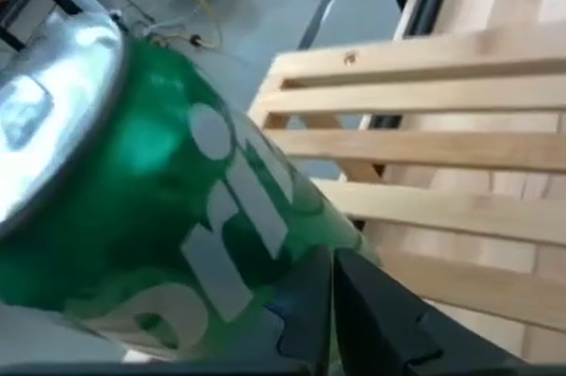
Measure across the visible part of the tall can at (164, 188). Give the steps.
Real size ≈ 5.3 cm
Edge pixels: (46, 309), (239, 112)
Apparent size = √((239 − 46)² + (309 − 112)²) = 276 px
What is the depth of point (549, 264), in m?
0.30
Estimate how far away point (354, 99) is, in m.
0.23
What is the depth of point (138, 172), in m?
0.08
